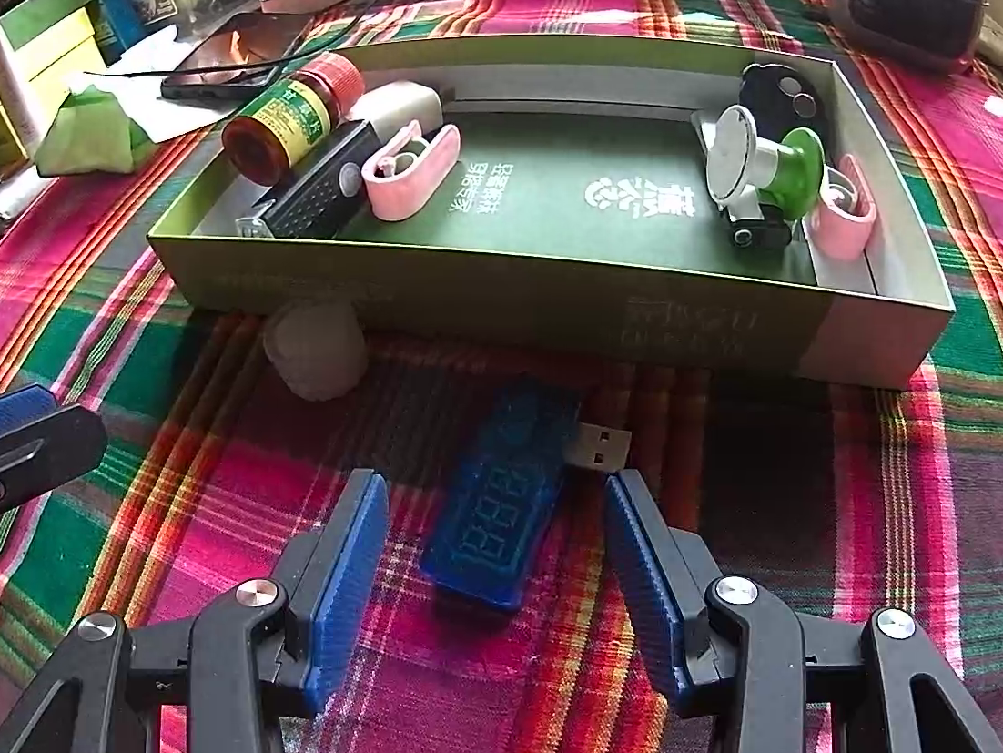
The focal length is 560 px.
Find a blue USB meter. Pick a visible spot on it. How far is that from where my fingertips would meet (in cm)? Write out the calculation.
Where the fingertips would meet: at (494, 498), depth ≈ 12.9 cm
Blue USB meter: at (495, 514), depth ≈ 11.4 cm
Ahead = object depth - fingertip depth = 11.4 - 12.9 = -1.5 cm
Right of the fingertips ≈ 0.0 cm
Down from the fingertips ≈ 0.0 cm
Total distance = sqrt(ahead^2 + right^2 + down^2) = sqrt((-1.5)^2 + 0.0^2 + 0.0^2) = 1.5 cm
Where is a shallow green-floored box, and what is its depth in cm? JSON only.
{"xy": [576, 227], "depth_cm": 18.5}
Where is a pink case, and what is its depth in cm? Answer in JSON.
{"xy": [394, 194], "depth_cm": 19.0}
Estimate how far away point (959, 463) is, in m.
0.11
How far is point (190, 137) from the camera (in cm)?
28.9
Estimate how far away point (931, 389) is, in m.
0.13
